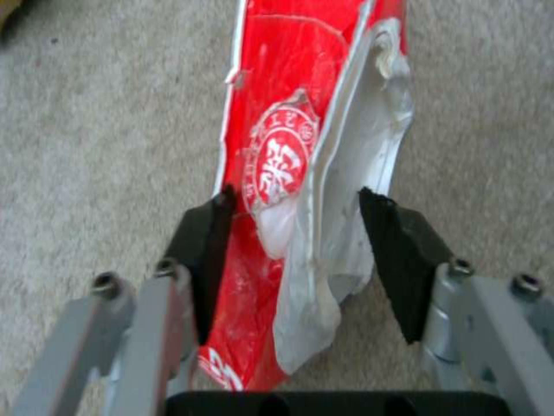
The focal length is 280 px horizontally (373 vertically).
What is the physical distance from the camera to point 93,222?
0.18 m

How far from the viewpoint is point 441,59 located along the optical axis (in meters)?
0.14

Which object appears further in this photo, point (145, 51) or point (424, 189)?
point (145, 51)

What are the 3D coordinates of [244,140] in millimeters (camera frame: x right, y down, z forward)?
(-17, -27, 146)

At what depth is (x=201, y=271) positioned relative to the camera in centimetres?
8.6

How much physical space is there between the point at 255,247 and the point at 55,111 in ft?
0.54

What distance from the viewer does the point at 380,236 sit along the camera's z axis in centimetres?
11.3

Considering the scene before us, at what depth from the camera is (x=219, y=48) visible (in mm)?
170

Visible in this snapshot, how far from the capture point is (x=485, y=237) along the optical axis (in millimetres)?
134

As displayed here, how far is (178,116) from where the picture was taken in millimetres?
172

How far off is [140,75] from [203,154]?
6.1 centimetres

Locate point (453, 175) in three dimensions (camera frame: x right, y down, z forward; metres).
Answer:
(0.087, -0.012, 0.139)

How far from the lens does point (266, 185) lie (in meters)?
0.14

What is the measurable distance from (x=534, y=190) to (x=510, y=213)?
0.01m

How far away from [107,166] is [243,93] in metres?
0.10

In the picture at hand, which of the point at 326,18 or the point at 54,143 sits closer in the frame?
the point at 326,18

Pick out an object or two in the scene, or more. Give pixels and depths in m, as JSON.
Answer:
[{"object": "red snack packet", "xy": [277, 116], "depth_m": 0.138}]
